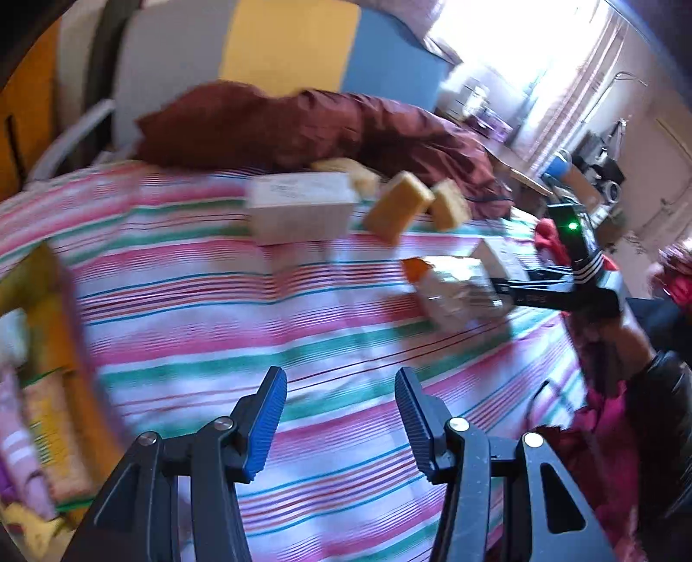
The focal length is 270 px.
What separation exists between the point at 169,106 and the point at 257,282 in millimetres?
319

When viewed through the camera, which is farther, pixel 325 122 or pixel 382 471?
pixel 325 122

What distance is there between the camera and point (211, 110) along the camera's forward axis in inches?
8.87

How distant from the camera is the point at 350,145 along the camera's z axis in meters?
0.325

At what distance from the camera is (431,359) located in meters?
0.236

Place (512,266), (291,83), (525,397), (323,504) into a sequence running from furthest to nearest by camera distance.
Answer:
1. (291,83)
2. (512,266)
3. (525,397)
4. (323,504)

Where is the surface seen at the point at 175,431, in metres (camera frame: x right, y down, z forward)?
(-0.113, 0.089, 0.142)

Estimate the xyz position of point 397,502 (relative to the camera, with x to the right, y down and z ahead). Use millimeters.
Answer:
(44, 152, 157)

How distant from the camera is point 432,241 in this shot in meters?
0.341

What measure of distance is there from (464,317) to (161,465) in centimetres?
25.7

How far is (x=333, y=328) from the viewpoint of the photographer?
0.221m

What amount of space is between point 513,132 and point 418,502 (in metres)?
1.775

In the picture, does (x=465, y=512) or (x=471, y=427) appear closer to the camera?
(x=465, y=512)

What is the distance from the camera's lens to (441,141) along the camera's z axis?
36.0cm

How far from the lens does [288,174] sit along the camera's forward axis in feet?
0.774

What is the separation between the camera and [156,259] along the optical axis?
7.87 inches

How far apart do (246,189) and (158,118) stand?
194 millimetres

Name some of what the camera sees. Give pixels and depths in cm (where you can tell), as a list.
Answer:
- white sachet (454, 290): 23.5 cm
- brown jacket (302, 126): 24.9 cm
- sponge blocks (398, 205): 27.0 cm
- yellow-sided container (52, 346)
- pale rectangular box (300, 208): 22.0 cm
